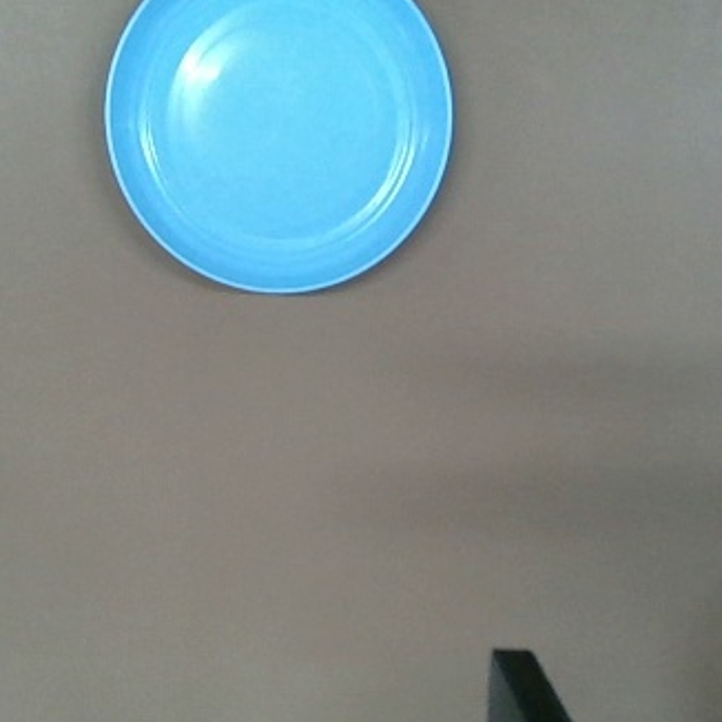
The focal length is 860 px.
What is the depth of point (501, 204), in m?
0.523
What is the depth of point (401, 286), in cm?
53.3
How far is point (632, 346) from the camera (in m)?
0.543
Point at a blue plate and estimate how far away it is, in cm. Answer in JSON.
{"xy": [280, 105], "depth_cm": 50.0}
